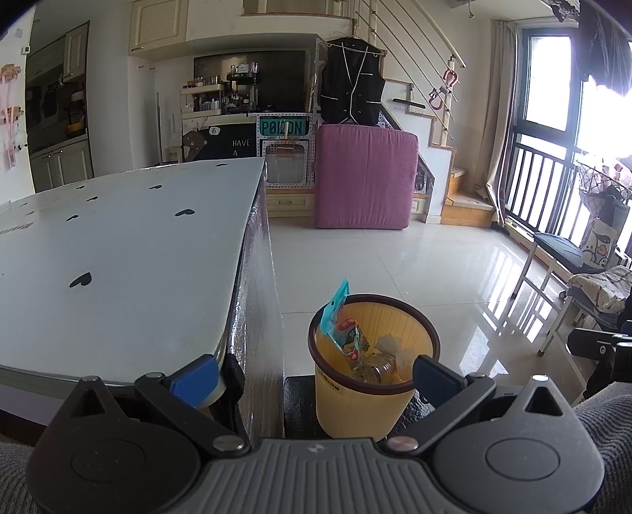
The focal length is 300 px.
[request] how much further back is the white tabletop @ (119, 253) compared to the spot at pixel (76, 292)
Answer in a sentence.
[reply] The front-to-back separation from the spot at pixel (76, 292) back to the white tabletop @ (119, 253) is 5.7 cm.
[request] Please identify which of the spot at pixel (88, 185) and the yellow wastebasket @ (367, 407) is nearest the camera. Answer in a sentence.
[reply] In this photo, of the spot at pixel (88, 185) and the yellow wastebasket @ (367, 407), the one closer to the camera is the yellow wastebasket @ (367, 407).
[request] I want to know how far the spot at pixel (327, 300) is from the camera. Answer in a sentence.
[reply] From where the picture was taken, the spot at pixel (327, 300) is about 145.4 cm away.
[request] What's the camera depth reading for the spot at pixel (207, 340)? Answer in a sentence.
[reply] Along the camera's viewing axis, the spot at pixel (207, 340) is 16.7 cm out.
